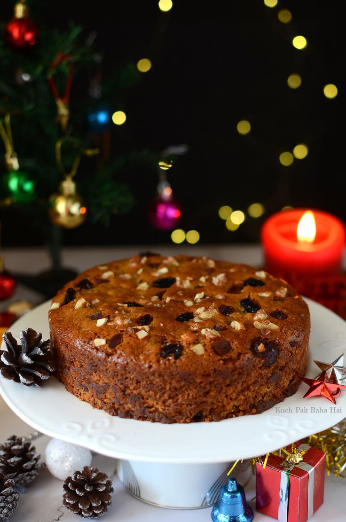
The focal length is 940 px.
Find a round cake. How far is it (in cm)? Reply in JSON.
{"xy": [178, 338], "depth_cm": 65.3}
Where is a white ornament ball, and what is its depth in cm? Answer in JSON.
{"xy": [66, 458], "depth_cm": 68.8}
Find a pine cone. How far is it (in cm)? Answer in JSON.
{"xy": [88, 493], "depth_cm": 66.2}
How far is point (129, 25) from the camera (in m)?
0.945
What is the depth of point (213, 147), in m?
1.013
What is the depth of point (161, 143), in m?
1.007
